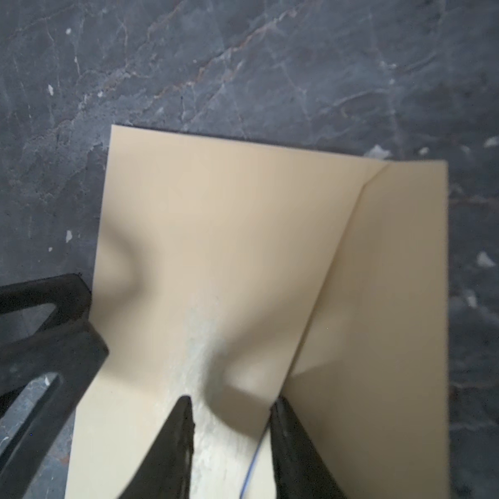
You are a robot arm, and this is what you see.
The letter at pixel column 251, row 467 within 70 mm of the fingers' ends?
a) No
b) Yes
b
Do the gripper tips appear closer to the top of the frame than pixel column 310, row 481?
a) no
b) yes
b
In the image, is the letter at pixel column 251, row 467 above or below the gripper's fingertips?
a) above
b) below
b
